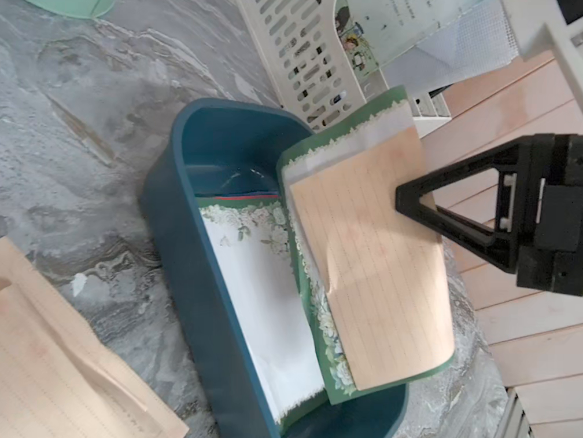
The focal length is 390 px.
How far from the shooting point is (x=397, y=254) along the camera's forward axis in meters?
0.236

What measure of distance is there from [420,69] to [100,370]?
17.35 inches

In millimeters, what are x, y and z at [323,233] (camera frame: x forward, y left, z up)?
(246, -21, -9)

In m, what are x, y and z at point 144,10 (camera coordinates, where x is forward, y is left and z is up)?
(0.338, 0.119, 0.159)

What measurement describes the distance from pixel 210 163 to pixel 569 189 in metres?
0.242

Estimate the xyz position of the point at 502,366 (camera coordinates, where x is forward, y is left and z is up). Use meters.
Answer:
(0.662, -0.380, -0.249)

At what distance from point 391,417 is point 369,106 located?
207 mm

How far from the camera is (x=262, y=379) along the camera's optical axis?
0.266 metres

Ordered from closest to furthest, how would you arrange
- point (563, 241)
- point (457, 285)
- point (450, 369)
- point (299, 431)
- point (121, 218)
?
point (563, 241), point (121, 218), point (299, 431), point (450, 369), point (457, 285)

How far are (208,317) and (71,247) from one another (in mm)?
86

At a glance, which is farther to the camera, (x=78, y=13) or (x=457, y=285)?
(x=457, y=285)

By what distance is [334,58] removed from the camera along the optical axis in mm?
387

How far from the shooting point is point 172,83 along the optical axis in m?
0.330

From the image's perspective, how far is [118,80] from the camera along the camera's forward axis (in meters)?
0.293

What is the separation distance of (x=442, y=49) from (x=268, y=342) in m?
0.372

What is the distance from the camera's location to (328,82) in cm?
39.2

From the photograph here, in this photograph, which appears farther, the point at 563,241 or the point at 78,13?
the point at 78,13

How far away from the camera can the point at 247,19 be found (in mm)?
437

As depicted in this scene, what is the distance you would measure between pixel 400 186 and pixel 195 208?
0.383ft

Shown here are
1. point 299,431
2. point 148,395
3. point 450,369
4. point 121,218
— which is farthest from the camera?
point 450,369

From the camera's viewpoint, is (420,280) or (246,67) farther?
(246,67)

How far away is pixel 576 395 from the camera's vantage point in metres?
0.599
